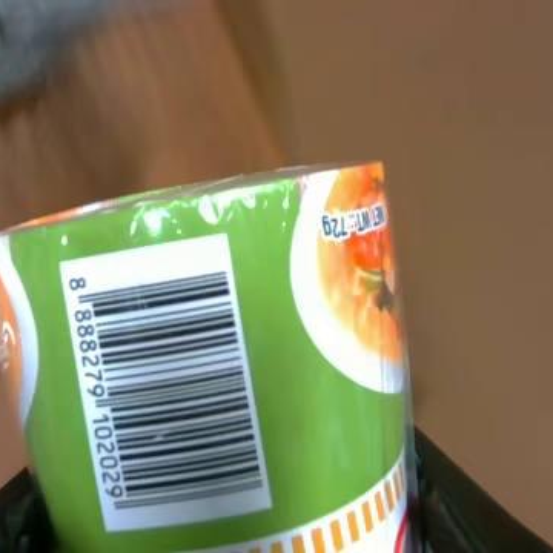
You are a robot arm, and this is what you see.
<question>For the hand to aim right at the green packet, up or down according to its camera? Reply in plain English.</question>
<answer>Up.</answer>
